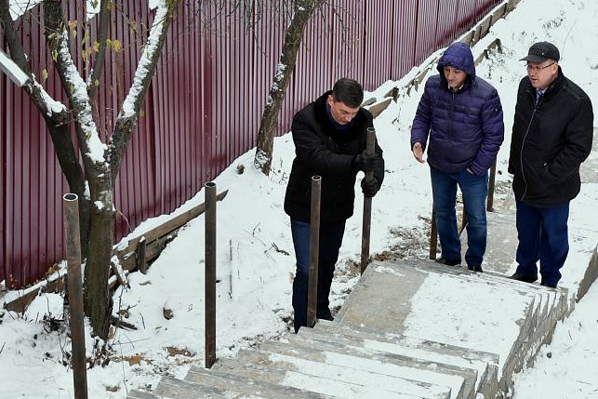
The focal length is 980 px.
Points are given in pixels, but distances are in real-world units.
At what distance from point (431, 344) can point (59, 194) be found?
293 cm

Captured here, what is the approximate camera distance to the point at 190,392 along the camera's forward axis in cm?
418

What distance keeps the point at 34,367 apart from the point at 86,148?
139cm

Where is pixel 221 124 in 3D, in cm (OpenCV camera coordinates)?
(-65, -64, 835)

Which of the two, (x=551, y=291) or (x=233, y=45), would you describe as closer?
(x=551, y=291)

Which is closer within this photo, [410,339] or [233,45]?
[410,339]

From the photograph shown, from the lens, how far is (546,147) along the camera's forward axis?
5.74m

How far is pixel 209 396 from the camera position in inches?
163

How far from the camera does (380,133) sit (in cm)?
993

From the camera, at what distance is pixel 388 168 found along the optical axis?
9.18 m

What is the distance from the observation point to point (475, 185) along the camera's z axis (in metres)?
6.14

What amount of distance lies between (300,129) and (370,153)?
430 millimetres

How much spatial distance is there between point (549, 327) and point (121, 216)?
318 cm

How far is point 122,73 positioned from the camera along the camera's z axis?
7066mm

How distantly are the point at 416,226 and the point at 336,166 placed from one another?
285 centimetres

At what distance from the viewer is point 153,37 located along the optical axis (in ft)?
19.7

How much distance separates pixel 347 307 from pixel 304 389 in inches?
54.6

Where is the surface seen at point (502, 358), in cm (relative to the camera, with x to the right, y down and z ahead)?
(104, 81, 496)

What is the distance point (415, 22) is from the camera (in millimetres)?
11399

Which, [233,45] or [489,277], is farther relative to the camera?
[233,45]

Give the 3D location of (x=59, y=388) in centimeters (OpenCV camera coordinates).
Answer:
(-142, 112, 585)

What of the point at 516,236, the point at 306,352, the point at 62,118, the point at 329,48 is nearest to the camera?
the point at 306,352

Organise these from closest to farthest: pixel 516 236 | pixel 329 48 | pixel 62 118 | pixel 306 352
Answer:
pixel 306 352, pixel 62 118, pixel 516 236, pixel 329 48
